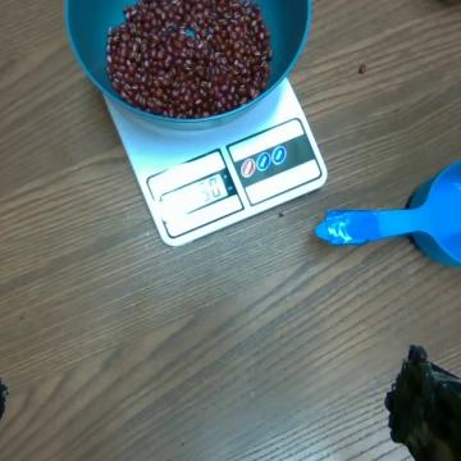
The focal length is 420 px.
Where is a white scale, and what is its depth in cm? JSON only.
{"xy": [218, 173], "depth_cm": 35.3}
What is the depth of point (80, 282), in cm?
36.0
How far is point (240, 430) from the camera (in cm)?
34.5
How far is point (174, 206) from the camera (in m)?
0.35
